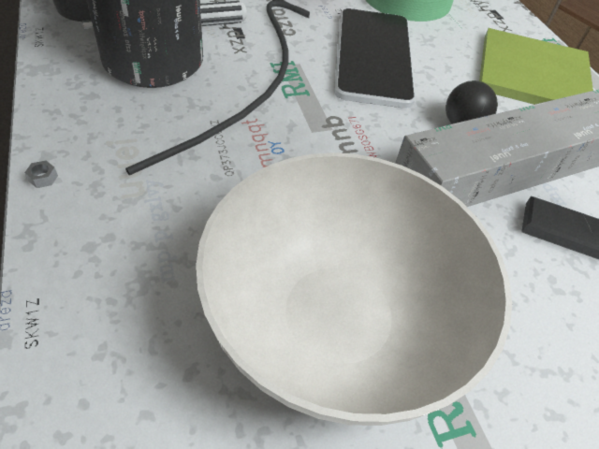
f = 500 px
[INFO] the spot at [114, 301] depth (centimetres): 28.5
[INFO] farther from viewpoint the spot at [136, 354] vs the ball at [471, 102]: ball at [471, 102]
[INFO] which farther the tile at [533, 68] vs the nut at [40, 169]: tile
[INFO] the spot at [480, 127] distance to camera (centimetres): 35.5
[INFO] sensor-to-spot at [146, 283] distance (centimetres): 29.4
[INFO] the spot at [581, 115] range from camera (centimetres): 37.6
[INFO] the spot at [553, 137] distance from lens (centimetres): 35.5
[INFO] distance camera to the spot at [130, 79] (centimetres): 39.6
